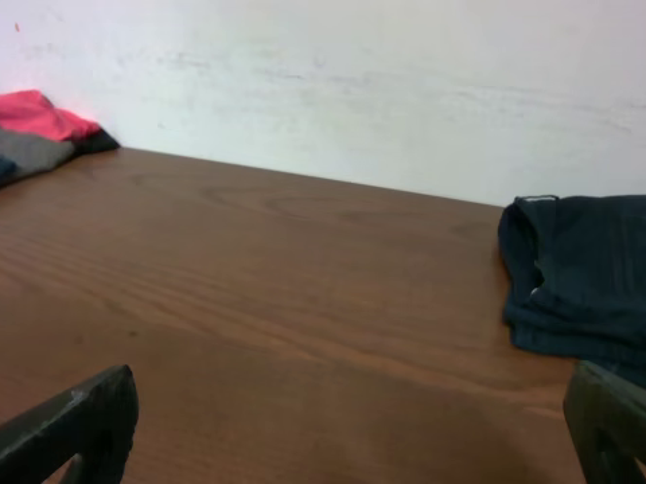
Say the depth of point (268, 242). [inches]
~19.1 in
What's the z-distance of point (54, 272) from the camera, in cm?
~42.4 cm
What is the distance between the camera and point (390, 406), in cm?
~30.1 cm
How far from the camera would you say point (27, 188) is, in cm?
~57.8 cm
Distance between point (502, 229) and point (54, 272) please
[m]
~0.467 m
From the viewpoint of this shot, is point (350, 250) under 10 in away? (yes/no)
No
